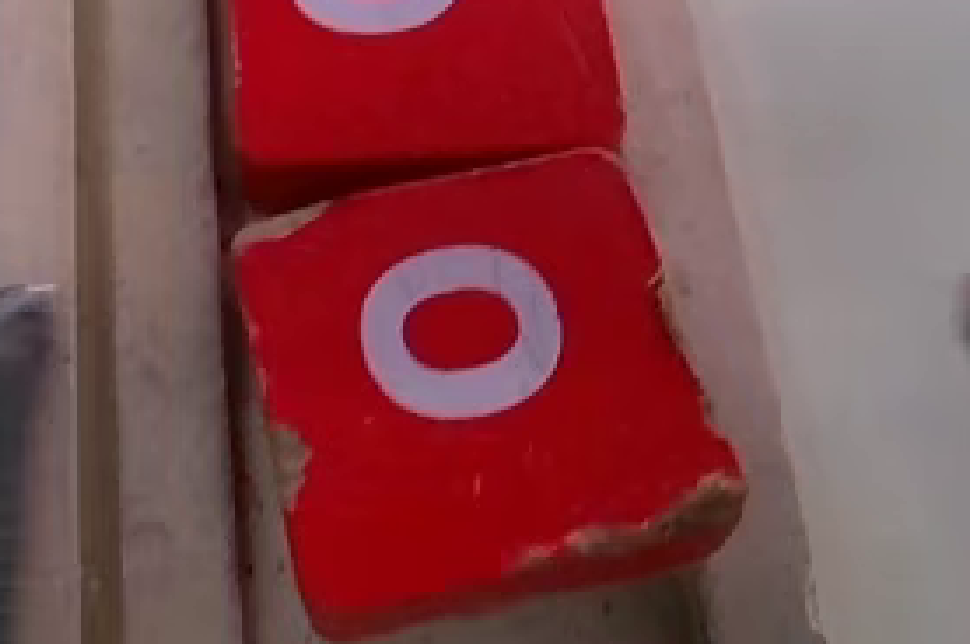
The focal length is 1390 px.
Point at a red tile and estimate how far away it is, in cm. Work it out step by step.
Position in the image: (492, 432)
Opposite edges: (445, 180), (533, 594)
Span in the image = √((533 - 445)² + (594 - 180)²) = 423 px
Real span ≈ 3.0 cm
Depth = focal length · real span / span in the image = 1390 · 3.0 / 423 = 9.9 cm
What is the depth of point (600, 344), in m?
0.094
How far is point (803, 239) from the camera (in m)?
0.119
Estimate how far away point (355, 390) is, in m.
0.093
